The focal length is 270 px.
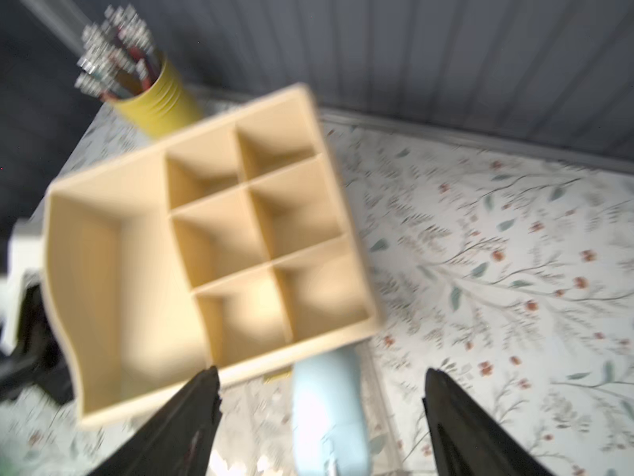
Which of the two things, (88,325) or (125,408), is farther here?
(88,325)

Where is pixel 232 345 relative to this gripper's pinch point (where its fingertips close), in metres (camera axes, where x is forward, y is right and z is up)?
(0.100, -0.065, -0.023)

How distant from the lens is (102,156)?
1.963 feet

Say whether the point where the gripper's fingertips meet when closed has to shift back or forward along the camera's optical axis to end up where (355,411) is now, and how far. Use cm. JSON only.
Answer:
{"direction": "forward", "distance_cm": 10.5}

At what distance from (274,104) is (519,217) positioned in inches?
15.97

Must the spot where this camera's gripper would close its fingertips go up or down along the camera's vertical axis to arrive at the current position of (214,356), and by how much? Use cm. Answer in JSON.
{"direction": "down", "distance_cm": 2.5}

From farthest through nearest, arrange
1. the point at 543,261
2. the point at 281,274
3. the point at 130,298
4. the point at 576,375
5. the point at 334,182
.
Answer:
the point at 543,261, the point at 576,375, the point at 130,298, the point at 281,274, the point at 334,182

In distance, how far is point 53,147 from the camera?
0.62m

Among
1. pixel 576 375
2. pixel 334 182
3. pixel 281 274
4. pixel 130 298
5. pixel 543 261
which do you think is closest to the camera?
pixel 334 182

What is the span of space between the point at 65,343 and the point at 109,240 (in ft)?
0.26

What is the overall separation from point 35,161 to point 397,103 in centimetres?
76.7

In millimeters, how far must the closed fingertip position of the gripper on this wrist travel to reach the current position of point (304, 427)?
131

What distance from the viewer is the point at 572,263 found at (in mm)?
366

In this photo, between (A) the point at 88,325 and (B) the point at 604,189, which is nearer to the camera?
(A) the point at 88,325

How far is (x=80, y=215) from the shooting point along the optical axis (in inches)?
8.65

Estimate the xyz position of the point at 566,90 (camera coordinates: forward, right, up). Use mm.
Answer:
(355, 347, 191)

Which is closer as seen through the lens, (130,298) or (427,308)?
(130,298)

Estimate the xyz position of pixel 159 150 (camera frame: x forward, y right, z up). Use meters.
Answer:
(0.198, -0.115, 0.060)

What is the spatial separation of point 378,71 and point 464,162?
0.667ft

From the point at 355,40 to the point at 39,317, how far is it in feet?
1.59

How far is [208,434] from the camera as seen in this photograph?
8.4 centimetres

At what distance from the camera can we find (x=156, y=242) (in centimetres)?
23.6

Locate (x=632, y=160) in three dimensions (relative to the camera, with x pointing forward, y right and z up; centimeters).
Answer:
(39.9, 49.6, 11.3)

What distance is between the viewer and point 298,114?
0.638ft

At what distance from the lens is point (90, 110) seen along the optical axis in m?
0.66

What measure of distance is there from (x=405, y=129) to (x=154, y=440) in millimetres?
515

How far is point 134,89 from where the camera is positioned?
411mm
